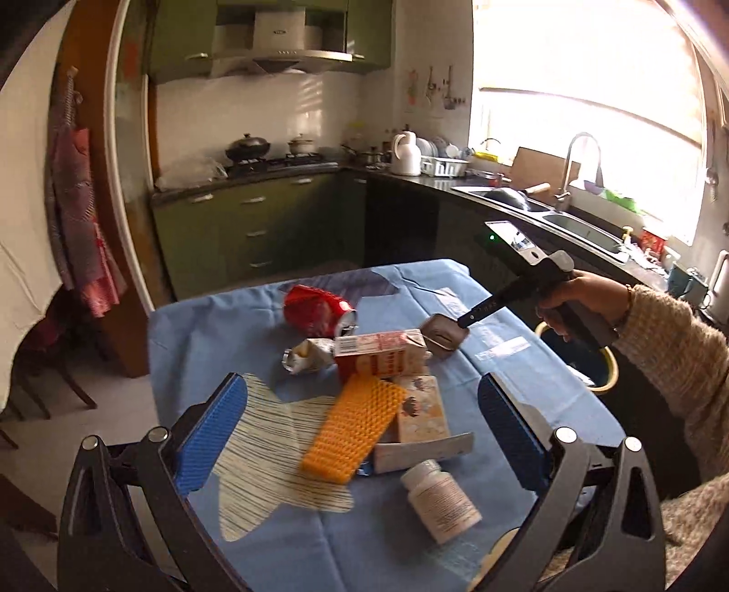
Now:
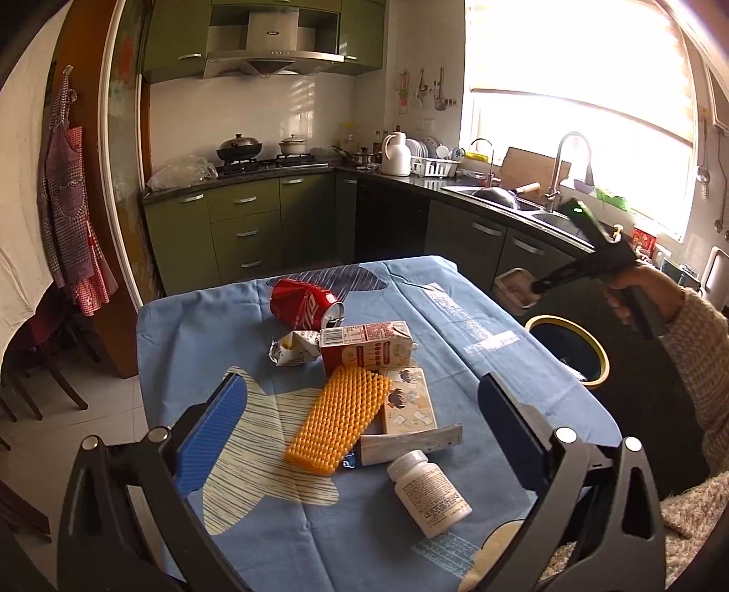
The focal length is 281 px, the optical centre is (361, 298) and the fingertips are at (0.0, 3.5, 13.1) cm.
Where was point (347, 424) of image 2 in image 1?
[362, 433]
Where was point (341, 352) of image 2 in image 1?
[356, 361]
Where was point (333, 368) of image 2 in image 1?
[347, 377]
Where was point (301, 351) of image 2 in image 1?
[315, 359]
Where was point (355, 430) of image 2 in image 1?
[370, 439]
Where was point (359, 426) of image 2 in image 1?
[374, 436]
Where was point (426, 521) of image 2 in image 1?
[438, 527]
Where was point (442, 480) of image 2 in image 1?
[454, 488]
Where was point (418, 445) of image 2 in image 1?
[431, 453]
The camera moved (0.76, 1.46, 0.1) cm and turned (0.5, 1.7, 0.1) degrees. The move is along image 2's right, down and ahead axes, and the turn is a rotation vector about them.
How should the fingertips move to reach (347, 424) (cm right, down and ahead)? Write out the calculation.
Match in image 1: (362, 433)
Lens distortion: too large to triangulate
Estimated depth ≈ 26.6 cm
Right of the camera ≈ -1.4 cm
Down from the camera ≈ 12.8 cm
Offset = (right, down, depth) - fingertips = (-1.4, 12.8, 26.6) - (0.0, 3.5, 13.1) = (-1.4, 9.3, 13.5) cm
Between the fingers? no
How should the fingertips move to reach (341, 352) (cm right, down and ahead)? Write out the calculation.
Match in image 1: (356, 361)
Lens distortion: small
Without the rotation = (356, 361) rotated by (-0.5, -1.7, -0.1) degrees = (348, 364)
Disparity in y = 364 - 352 = 12 px
Pixels from centre = 364 - 298 = 66 px
Depth = (focal length × move down - pixels from centre × move ahead) / disparity = (281 × 1.46 - 66 × 0.1) / 12 = (410.26 - 6.6) / 12 = 403.66 / 12 = 33.6 cm
Right of the camera = (x - centre x) × depth / focal length = (341 - 361) × 33.6 / 281 = -2.4 cm
Down from the camera = (y - centre y) × depth / focal length = (352 - 298) × 33.6 / 281 = 6.5 cm
Offset = (right, down, depth) - fingertips = (-2.4, 6.5, 33.6) - (0.0, 3.5, 13.1) = (-2.4, 3.0, 20.5) cm
Between the fingers? no
